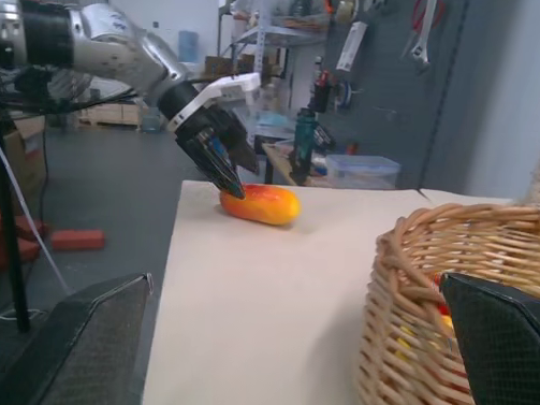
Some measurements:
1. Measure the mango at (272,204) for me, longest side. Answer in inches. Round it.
close to 4 inches
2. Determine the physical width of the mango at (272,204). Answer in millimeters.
It's about 42 millimeters across.
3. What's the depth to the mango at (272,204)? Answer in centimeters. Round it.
Around 48 centimeters.
